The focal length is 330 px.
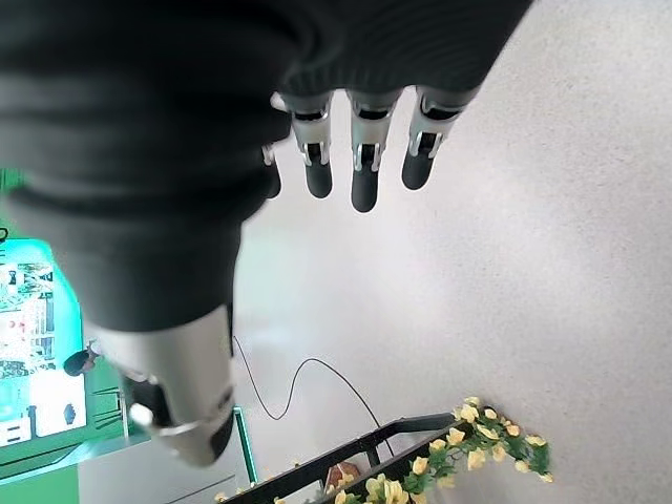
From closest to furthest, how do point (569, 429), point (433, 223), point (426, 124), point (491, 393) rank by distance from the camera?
point (426, 124), point (569, 429), point (491, 393), point (433, 223)

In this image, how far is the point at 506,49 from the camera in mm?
596

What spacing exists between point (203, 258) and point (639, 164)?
0.642 metres

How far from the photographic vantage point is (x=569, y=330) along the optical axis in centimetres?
55.9

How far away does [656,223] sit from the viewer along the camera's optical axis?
0.459 metres

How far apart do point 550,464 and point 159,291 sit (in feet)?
2.535

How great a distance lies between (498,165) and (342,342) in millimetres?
713

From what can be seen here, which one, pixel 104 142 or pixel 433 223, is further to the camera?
pixel 433 223

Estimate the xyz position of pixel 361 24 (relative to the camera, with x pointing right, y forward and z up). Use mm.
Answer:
(8, 67, 49)

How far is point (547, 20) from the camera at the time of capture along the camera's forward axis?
0.540 m

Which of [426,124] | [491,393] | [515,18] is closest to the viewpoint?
[515,18]

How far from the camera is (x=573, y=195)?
0.537 meters

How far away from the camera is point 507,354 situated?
64.8cm

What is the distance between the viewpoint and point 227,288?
7.2cm

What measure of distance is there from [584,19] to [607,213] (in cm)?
30.0

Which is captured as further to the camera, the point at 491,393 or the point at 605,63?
the point at 491,393

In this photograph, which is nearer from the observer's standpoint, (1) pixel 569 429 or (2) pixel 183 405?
(2) pixel 183 405

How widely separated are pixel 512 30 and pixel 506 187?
63.6cm

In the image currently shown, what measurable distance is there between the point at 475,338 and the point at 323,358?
646 millimetres

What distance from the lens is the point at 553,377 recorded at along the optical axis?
1.914ft

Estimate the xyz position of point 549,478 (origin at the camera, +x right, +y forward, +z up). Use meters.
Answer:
(0.408, 0.590, -0.374)

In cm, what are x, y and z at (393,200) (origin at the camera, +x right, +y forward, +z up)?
(19.1, 87.0, 17.9)

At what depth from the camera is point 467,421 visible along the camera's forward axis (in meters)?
0.617
